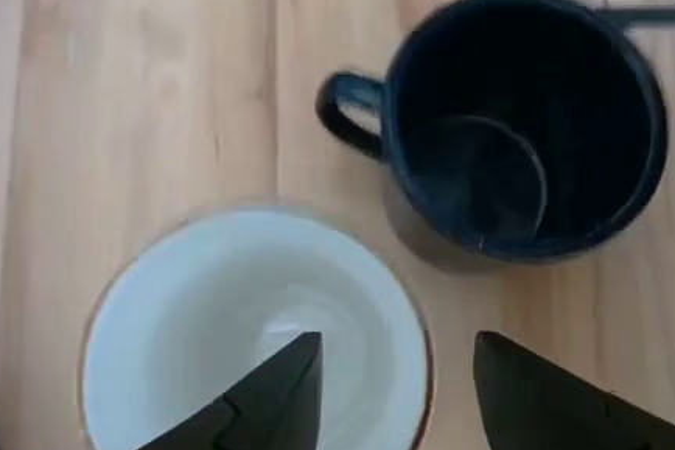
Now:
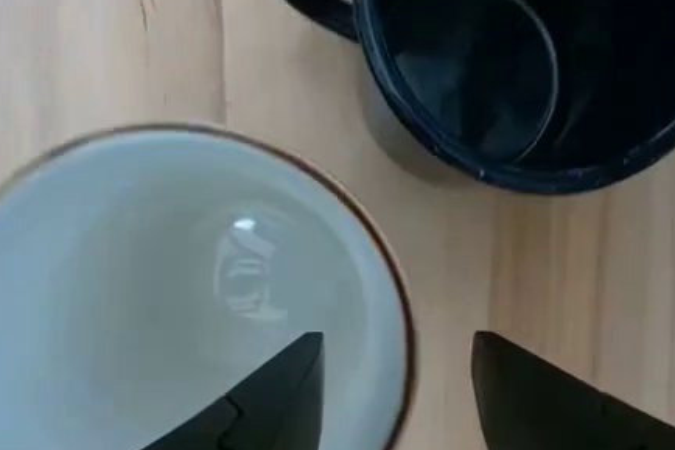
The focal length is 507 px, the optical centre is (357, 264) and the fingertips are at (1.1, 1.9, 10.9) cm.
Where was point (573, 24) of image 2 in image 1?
[550, 143]
